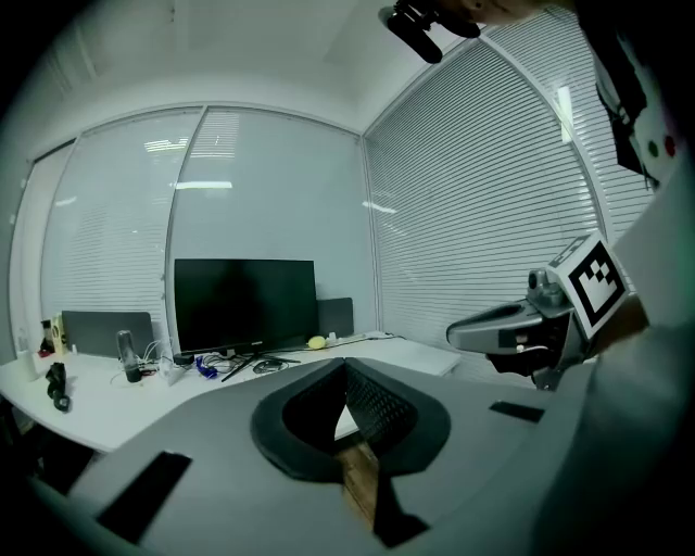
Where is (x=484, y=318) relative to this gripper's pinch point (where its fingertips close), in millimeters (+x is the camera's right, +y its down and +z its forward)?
(166, -1, 58)

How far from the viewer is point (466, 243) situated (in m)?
0.632

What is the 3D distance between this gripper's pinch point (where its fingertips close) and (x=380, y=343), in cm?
85.2

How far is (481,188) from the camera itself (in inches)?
21.14

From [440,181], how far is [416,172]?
0.187 metres

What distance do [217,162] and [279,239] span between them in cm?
63.1

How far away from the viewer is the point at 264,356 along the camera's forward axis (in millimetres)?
680

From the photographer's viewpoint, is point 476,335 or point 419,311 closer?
point 476,335

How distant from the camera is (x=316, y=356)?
0.739 m

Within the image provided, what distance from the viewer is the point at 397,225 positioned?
39.11 inches

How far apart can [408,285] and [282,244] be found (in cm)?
77.0

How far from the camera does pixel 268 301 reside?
0.679 meters

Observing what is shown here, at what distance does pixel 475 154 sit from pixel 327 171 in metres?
0.914

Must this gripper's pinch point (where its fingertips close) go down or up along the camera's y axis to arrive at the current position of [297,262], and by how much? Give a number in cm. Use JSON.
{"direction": "up", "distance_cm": 12.7}

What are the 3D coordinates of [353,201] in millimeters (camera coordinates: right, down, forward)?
(47, -556, 1137)

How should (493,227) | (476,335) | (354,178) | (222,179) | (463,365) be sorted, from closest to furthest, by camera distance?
(476,335) < (493,227) < (463,365) < (222,179) < (354,178)

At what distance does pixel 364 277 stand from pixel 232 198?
95.7cm

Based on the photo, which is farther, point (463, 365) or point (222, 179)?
point (222, 179)

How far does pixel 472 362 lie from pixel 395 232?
0.834 meters

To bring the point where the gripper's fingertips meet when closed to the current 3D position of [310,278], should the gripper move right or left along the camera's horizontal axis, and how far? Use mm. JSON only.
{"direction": "left", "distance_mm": 197}

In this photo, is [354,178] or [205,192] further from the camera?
[354,178]

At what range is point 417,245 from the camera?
0.874 m

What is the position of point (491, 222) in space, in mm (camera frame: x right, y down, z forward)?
(593, -226, 526)

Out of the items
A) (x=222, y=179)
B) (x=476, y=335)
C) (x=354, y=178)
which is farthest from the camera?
(x=354, y=178)

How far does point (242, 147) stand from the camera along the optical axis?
768mm

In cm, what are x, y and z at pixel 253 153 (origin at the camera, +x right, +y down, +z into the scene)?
(-58.8, -77.7, 80.2)

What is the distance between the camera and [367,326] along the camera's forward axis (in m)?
1.126
